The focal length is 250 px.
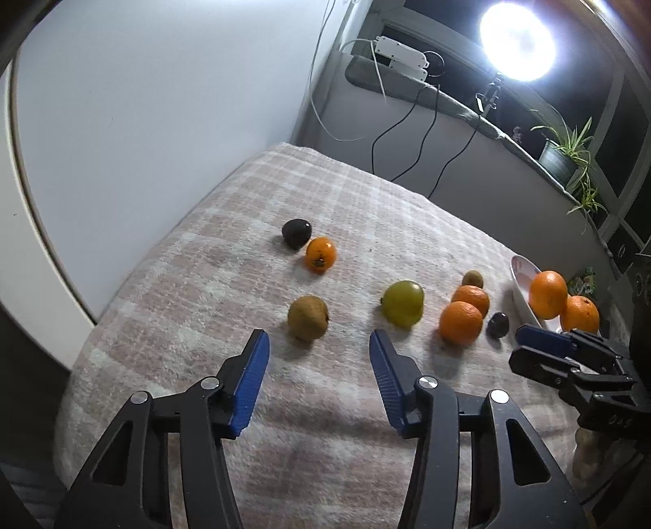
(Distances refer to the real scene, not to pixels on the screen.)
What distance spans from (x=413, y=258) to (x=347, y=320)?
0.12m

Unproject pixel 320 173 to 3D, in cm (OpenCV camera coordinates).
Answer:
(-0.1, -12.7, 30.9)

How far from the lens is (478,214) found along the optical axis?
61.8cm

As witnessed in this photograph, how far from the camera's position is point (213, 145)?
0.21 m

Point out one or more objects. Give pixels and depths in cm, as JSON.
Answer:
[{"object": "brown kiwi", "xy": [307, 318], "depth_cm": 13.6}, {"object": "green fruit", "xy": [403, 303], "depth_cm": 17.0}, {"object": "checked cloth", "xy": [326, 448], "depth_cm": 10.6}]

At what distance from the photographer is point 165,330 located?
12.2 centimetres

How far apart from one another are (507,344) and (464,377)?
0.10 m

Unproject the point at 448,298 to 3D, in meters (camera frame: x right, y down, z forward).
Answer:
(0.124, 0.027, 0.221)

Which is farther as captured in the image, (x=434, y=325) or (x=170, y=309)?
(x=434, y=325)

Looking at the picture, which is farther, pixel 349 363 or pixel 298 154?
pixel 298 154

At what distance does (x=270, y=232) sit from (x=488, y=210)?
2.234 feet

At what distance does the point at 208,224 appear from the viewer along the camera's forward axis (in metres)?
0.19

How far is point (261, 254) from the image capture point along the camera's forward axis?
186 mm

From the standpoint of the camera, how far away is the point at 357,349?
15.5 centimetres

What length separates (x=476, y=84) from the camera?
46.3cm

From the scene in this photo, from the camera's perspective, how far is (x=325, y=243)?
0.19 metres

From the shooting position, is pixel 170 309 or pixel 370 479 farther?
pixel 170 309

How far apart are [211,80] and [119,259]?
0.16 m
